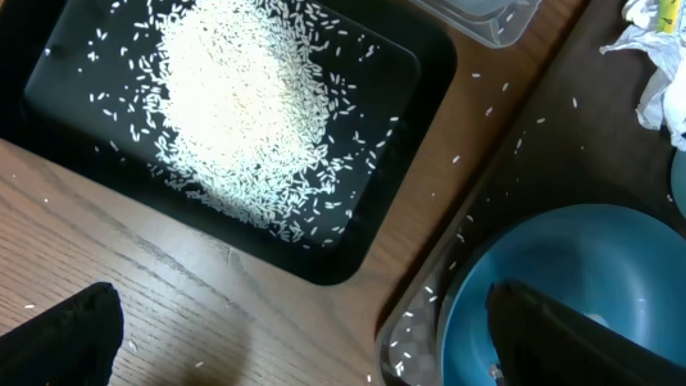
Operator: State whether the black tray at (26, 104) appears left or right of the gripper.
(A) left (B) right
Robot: (A)
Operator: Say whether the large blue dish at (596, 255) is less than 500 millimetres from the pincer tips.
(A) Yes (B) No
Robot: (A)
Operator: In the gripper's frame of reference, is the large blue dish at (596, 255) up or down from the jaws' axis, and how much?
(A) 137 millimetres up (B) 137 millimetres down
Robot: (B)
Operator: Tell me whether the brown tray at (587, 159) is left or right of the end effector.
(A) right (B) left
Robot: (A)
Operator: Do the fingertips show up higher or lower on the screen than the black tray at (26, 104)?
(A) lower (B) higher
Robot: (A)
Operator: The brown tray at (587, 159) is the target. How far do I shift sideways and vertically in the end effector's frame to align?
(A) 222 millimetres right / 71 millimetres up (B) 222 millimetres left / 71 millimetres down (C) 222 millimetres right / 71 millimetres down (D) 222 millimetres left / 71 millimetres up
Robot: (C)
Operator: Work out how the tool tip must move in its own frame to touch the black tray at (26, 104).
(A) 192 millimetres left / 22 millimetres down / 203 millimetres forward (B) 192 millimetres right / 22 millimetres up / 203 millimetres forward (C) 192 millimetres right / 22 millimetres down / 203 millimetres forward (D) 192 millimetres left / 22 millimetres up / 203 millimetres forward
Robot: (A)
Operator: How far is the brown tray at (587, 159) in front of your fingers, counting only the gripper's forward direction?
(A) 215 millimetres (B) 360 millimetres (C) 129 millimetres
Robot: (A)
